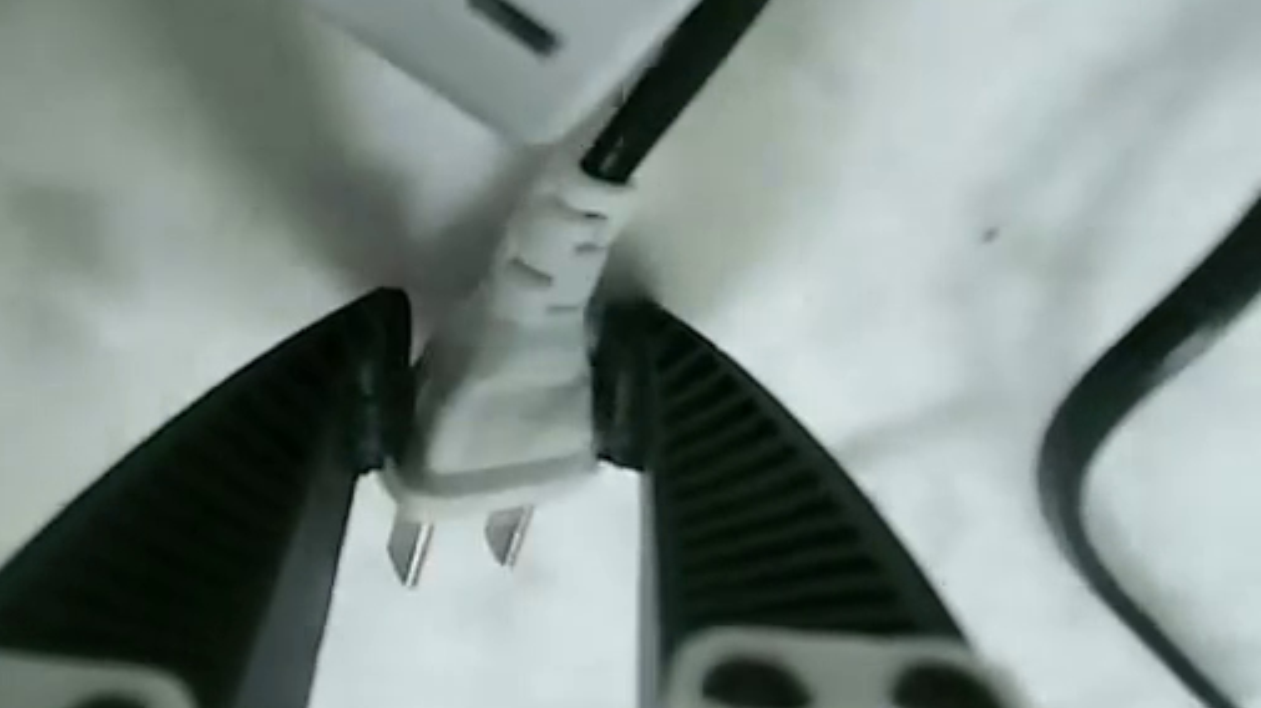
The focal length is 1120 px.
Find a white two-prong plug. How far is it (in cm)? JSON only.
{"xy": [504, 437], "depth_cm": 11.9}
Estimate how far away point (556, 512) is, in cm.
13.6
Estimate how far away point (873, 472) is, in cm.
12.4
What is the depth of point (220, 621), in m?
0.083
